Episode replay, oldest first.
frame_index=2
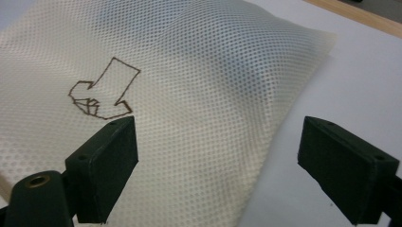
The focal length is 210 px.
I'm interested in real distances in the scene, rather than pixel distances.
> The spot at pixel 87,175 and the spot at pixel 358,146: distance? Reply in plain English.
Best guess: 9.1 cm.
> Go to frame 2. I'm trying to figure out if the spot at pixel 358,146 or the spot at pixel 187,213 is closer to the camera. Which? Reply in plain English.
The closer one is the spot at pixel 358,146.
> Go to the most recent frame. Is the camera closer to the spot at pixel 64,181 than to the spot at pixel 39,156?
Yes
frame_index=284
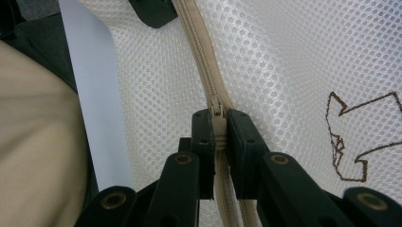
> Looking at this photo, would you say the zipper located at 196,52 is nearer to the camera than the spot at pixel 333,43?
Yes
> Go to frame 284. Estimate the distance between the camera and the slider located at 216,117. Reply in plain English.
The camera is 9.7 cm from the slider located at 216,117.
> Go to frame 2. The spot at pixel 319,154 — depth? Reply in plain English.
Approximately 8.7 cm.
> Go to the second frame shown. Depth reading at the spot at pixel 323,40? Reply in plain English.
The depth is 14.5 cm.
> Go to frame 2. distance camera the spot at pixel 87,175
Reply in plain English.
Looks like 6.4 cm.
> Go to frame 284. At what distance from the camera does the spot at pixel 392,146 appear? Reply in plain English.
About 13.9 cm from the camera.
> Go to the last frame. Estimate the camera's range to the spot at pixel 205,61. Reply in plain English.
10.1 cm, roughly.
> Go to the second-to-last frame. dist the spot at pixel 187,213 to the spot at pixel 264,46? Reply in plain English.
Around 15.8 cm, point to point.
